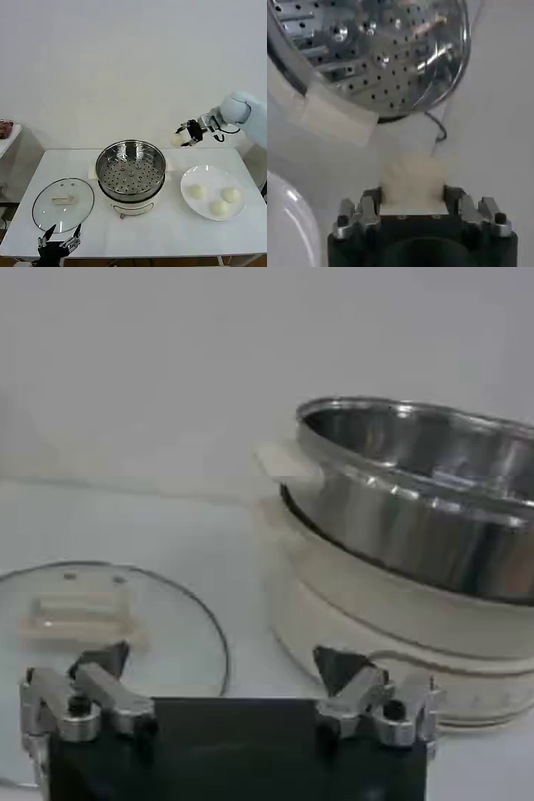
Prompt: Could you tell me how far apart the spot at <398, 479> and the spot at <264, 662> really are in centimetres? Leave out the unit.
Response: 23.3

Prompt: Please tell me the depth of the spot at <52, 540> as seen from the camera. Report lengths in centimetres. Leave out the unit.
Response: 59.0

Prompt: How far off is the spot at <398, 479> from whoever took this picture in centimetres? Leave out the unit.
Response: 33.0

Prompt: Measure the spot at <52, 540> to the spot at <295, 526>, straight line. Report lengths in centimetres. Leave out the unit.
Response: 34.6

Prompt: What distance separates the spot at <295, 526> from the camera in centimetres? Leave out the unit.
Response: 41.9

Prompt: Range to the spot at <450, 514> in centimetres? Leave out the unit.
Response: 32.2

